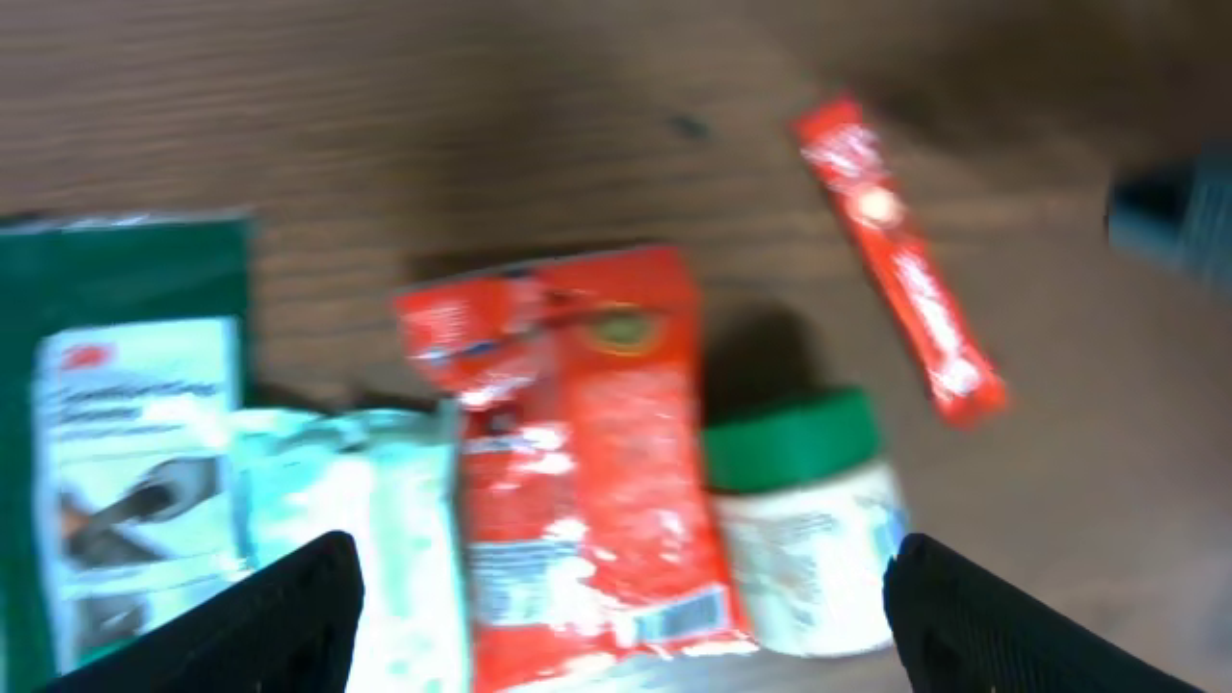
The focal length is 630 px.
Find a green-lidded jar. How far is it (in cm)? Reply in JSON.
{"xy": [797, 520], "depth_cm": 20.6}
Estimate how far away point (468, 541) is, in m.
0.230
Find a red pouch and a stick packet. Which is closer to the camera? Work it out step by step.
Red pouch: pixel (578, 472), depth ~ 22.4 cm
Stick packet: pixel (899, 260), depth ~ 27.5 cm
Depths: 22.4 < 27.5
Answer: red pouch
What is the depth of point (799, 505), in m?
0.206
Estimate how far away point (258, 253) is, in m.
0.248
